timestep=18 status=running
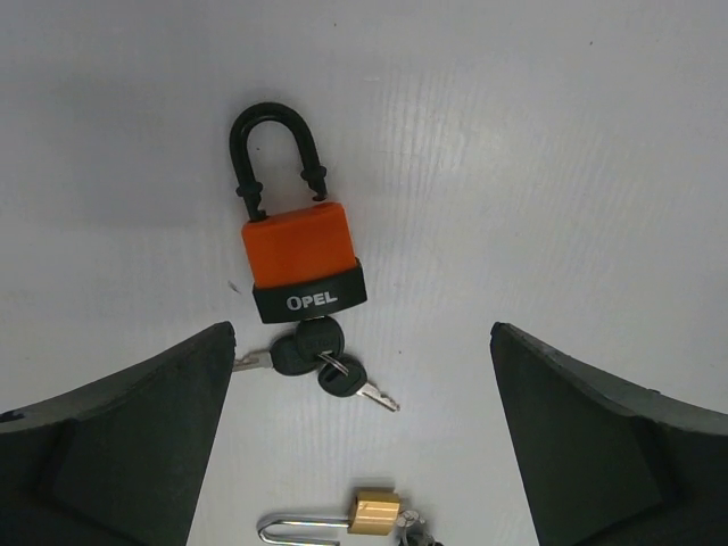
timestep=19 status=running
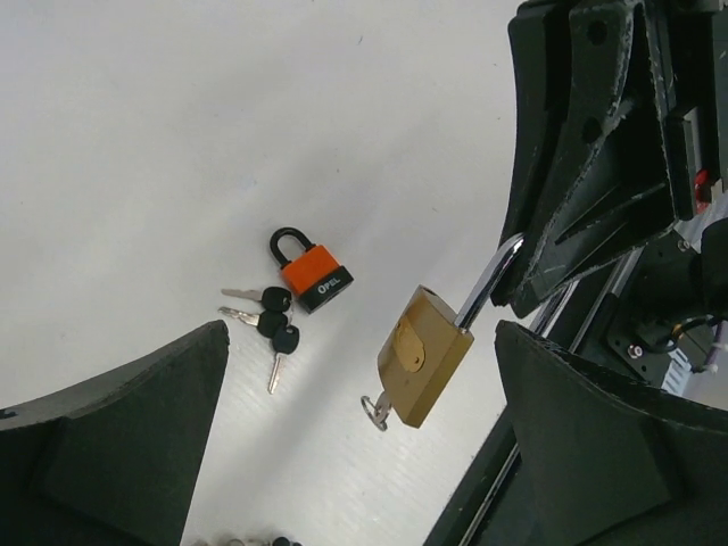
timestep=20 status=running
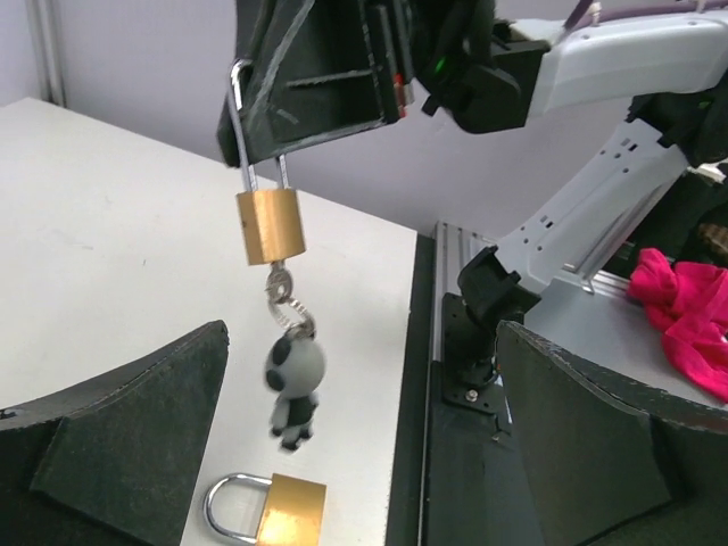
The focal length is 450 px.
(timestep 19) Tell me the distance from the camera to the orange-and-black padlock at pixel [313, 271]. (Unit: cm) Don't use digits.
Thirty-six centimetres
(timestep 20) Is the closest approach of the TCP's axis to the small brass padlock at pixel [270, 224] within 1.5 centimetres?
No
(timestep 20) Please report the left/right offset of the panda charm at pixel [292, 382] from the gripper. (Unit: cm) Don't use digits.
Three centimetres left
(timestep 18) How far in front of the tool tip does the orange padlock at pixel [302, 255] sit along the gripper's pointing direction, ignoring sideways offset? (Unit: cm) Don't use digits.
Four centimetres
